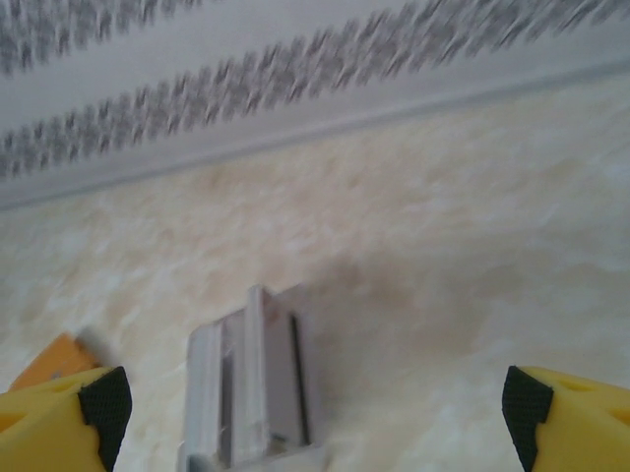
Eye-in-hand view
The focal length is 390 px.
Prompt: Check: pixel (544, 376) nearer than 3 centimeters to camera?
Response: no

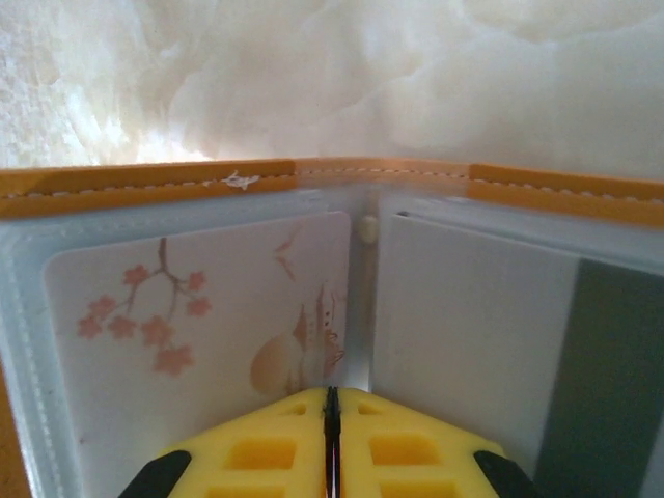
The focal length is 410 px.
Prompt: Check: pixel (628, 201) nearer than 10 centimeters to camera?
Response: yes

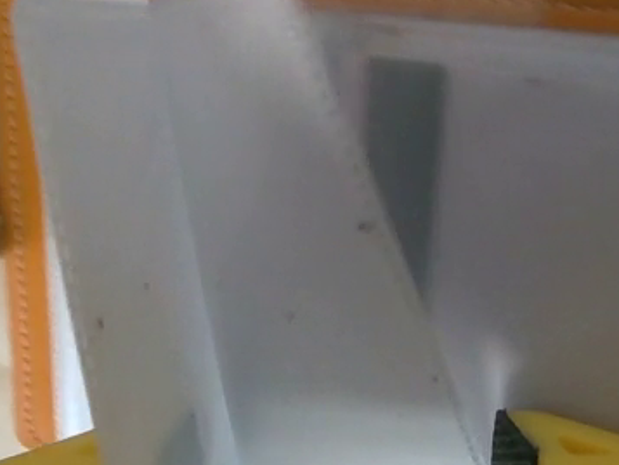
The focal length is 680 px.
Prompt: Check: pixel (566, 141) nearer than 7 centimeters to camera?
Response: no

